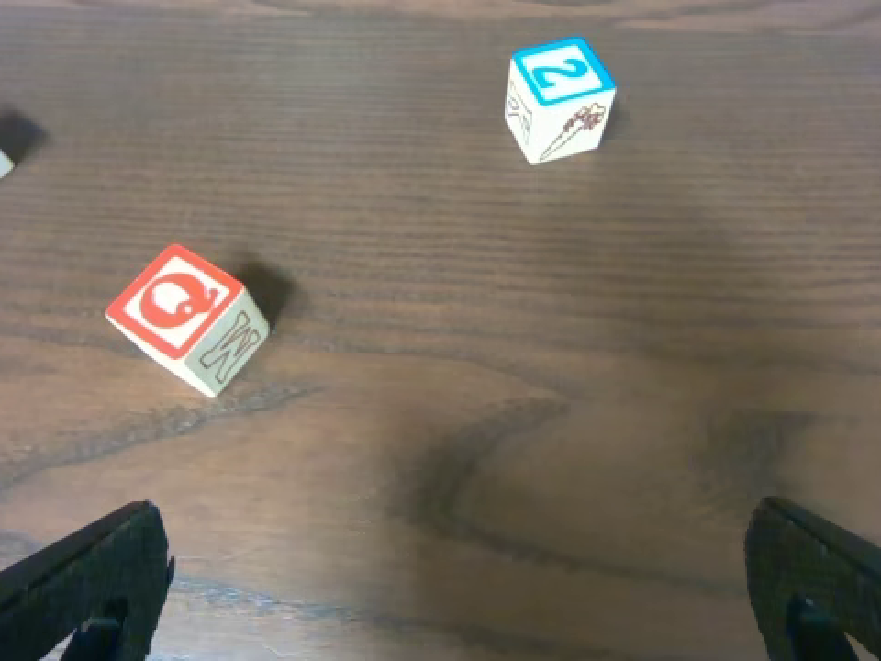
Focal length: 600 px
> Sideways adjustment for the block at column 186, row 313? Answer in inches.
3.0 in to the left
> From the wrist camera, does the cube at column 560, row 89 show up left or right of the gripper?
Right
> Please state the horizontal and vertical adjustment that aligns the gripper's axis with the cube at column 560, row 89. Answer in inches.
1.5 in to the right and 2.4 in up
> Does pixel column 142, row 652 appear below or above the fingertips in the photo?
Below
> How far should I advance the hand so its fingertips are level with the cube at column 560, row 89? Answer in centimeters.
Approx. 15.2 cm
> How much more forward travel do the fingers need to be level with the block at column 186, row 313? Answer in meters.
Approx. 0.085 m
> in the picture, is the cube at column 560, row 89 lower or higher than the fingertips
Higher
